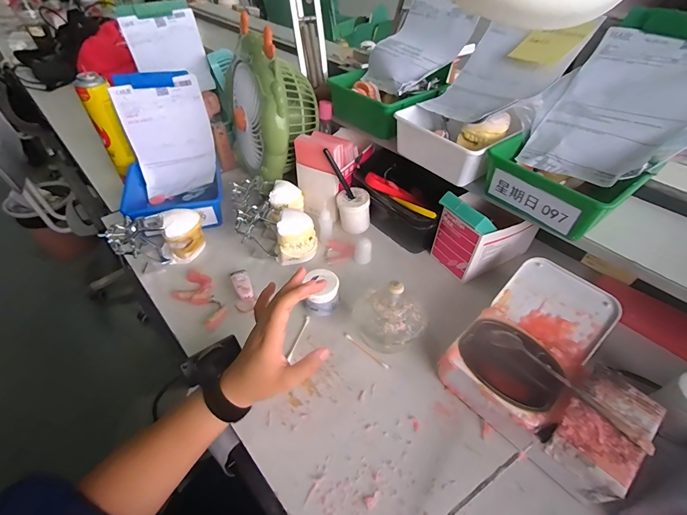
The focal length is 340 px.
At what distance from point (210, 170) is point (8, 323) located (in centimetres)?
199.3

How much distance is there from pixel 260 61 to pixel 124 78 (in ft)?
0.844

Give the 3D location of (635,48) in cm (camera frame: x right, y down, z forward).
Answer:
(35.2, -25.2, 41.1)

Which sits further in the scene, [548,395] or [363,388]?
[363,388]

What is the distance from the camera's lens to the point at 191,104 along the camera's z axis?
637mm

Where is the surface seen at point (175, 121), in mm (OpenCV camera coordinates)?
(-317, -257, 642)

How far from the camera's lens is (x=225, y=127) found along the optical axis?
710mm

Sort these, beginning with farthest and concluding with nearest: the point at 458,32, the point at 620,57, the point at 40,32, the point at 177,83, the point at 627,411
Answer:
the point at 40,32
the point at 177,83
the point at 458,32
the point at 620,57
the point at 627,411

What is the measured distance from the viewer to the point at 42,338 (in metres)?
1.822

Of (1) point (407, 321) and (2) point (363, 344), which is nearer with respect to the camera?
(1) point (407, 321)

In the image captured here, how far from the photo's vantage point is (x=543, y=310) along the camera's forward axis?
449 millimetres

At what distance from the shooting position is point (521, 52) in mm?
468

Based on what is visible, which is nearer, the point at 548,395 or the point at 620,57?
the point at 548,395

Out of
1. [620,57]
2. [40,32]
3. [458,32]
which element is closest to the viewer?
[620,57]

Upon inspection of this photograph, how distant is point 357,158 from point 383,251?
177 mm

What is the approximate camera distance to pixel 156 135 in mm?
644

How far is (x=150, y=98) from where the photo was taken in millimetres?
617

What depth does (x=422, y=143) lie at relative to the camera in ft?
1.636

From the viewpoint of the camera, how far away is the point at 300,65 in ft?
2.171

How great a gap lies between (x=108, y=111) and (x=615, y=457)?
85.7 cm

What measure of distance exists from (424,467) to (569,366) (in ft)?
0.658

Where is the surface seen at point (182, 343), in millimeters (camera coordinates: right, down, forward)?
(-216, 115, 455)

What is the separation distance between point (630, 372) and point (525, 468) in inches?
7.28
